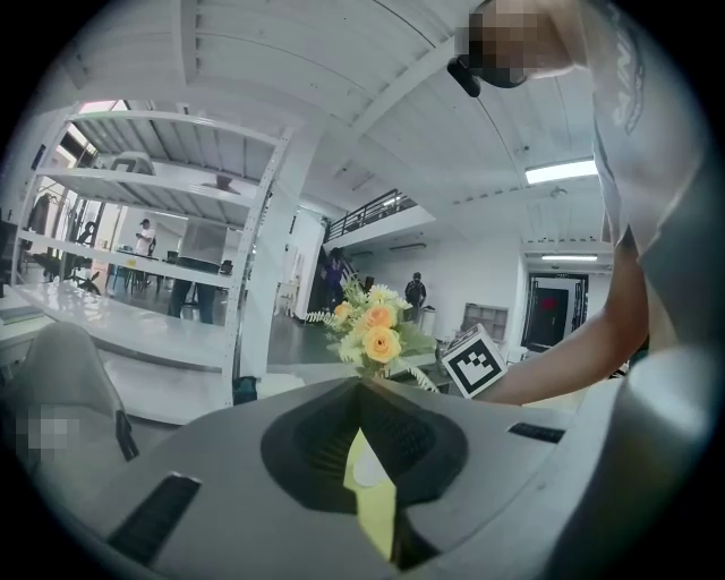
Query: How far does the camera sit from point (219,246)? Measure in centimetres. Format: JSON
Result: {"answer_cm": 137.1}
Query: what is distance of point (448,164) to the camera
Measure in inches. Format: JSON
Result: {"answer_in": 70.8}
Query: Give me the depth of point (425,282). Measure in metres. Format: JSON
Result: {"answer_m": 4.222}
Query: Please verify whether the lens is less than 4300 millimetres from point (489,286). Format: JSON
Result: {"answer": true}
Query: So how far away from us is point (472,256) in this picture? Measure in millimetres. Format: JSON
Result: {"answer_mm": 3369}
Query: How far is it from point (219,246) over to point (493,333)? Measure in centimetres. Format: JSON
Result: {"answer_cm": 436.5}
